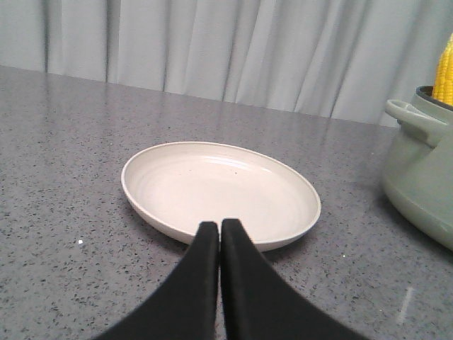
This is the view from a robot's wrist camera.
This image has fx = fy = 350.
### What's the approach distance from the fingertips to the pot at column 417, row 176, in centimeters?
21.1cm.

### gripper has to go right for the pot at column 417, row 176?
Yes.

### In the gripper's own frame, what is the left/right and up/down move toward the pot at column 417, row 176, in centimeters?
Right by 19.9cm, down by 7.5cm.

